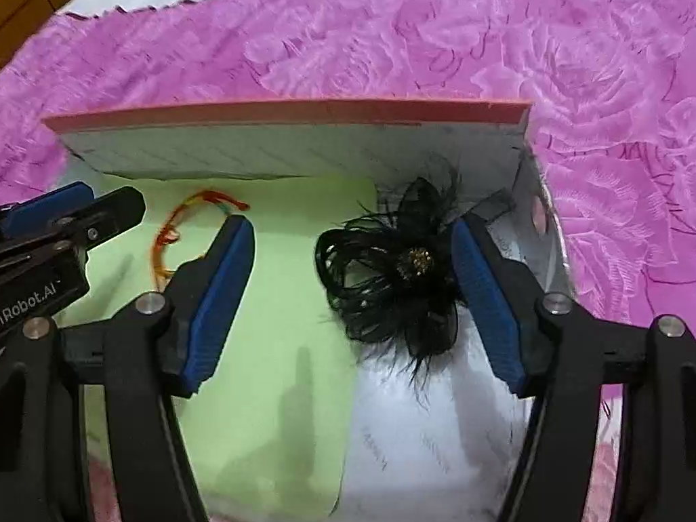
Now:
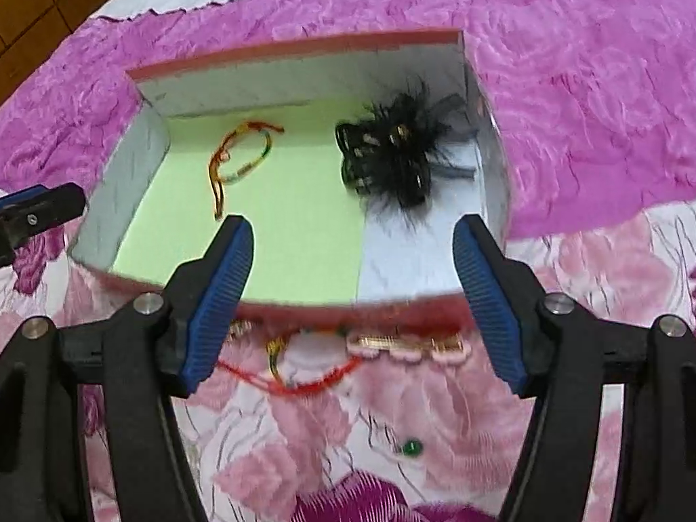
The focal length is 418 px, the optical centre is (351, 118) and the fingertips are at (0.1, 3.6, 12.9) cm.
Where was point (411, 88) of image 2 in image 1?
[433, 175]
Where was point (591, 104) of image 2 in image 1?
[676, 193]
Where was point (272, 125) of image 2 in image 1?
[235, 200]
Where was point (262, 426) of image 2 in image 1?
out of view
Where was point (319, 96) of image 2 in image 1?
[300, 171]
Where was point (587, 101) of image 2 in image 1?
[672, 188]
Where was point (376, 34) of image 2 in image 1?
[384, 103]
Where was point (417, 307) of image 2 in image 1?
out of view
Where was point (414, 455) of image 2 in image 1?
out of view
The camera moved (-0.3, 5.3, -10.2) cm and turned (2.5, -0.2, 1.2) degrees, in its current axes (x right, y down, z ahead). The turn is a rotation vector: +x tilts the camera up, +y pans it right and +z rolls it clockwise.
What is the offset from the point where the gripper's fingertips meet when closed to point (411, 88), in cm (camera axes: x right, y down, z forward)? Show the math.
Match in image 1: (433, 175)
Lens distortion: small
Corrected for the turn = (433, 175) rotated by (-2.5, 0.2, -1.2) degrees = (436, 192)
Parallax in y = 192 − 88 = 104 px
Pixels from centre = 192 − 118 = 74 px
Depth = (focal length × move down − pixels from centre × move ahead) / parallax = (418 × 5.3 − 74 × (-10.2)) / 104 = (2215.4 − (-754.8)) / 104 = 2970.2 / 104 = 28.6 cm
Right of the camera = (x − centre x) × depth / focal length = (411 − 351) × 28.6 / 418 = 4.1 cm
Down from the camera = (y − centre y) × depth / focal length = (88 − 118) × 28.6 / 418 = -2.1 cm
From the fingertips = (right, down, depth) − fingertips = (4.1, -2.1, 28.6) − (0.1, 3.6, 12.9) = (4.0, -5.7, 15.7) cm
If I closed now, would that point be between the fingertips? no
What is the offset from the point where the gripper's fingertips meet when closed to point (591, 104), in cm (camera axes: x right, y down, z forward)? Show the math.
Match in image 1: (676, 193)
Lens distortion: too large to triangulate
Estimated depth ≈ 26.9 cm
Right of the camera ≈ 17.6 cm
Down from the camera ≈ -1.0 cm
From the fingertips = (right, down, depth) − fingertips = (17.6, -1.0, 26.9) − (0.1, 3.6, 12.9) = (17.5, -4.6, 14.0) cm
If I closed now, would that point be between the fingertips? no
